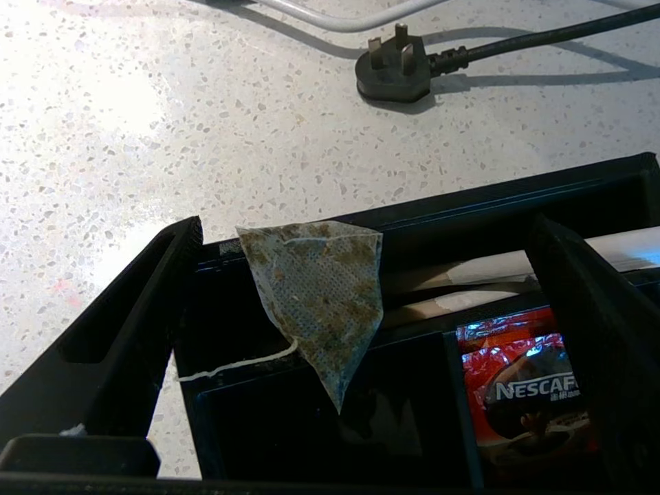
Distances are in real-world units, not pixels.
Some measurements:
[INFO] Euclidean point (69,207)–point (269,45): 0.133 meters
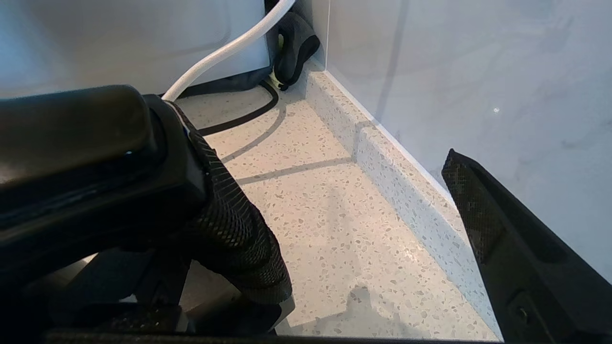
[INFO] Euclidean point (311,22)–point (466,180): 0.277 meters
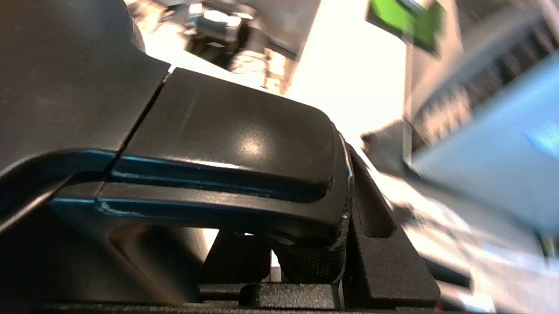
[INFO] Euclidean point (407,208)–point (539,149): 0.204 meters
